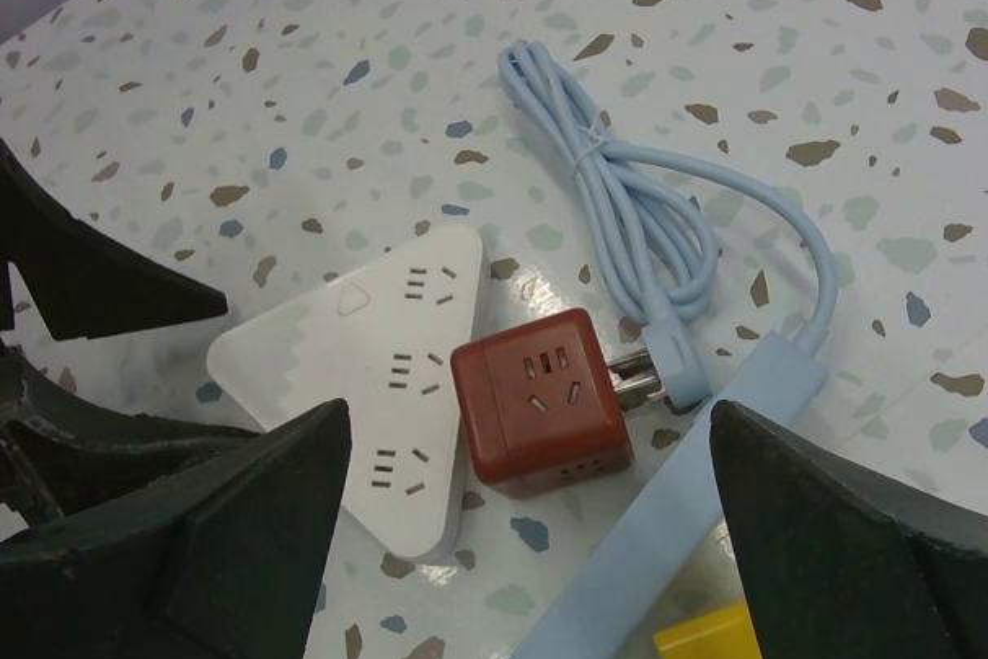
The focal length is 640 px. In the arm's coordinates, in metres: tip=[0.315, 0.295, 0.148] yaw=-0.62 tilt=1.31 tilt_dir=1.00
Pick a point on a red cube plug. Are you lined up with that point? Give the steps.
Red cube plug: pixel (542, 415)
Where the gripper would land if lowered straight down: (599, 512)
Error right in the picture ~ -0.012 m
Error up in the picture ~ 0.025 m
Picture right, in the arm's axes = (cos(yaw), sin(yaw)) = (cos(-0.62), sin(-0.62)) = (0.814, -0.581)
Picture up, in the arm's axes = (-sin(yaw), cos(yaw)) = (0.581, 0.814)
Move = error right * picture right + error up * picture up = -0.012 * (0.814, -0.581) + 0.025 * (0.581, 0.814) = (0.005, 0.027) m
New position = tip + move = (0.315, 0.295) + (0.005, 0.027) = (0.320, 0.322) m
Length of the move = sqrt(0.005**2 + 0.027**2) = 0.027 m
Lined up (within 0.02 m)? 0.027 >= 0.02, so no
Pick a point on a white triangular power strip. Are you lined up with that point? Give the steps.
White triangular power strip: pixel (370, 338)
Where the gripper would land if lowered straight down: (599, 512)
Error right in the picture ~ -0.092 m
Error up in the picture ~ 0.072 m
Picture right, in the arm's axes = (cos(yaw), sin(yaw)) = (cos(-0.62), sin(-0.62)) = (0.814, -0.581)
Picture up, in the arm's axes = (-sin(yaw), cos(yaw)) = (0.581, 0.814)
Move = error right * picture right + error up * picture up = -0.092 * (0.814, -0.581) + 0.072 * (0.581, 0.814) = (-0.033, 0.112) m
New position = tip + move = (0.315, 0.295) + (-0.033, 0.112) = (0.282, 0.407) m
Length of the move = sqrt((-0.033)**2 + 0.112**2) = 0.117 m
Lined up (within 0.02 m)? 0.117 >= 0.02, so no
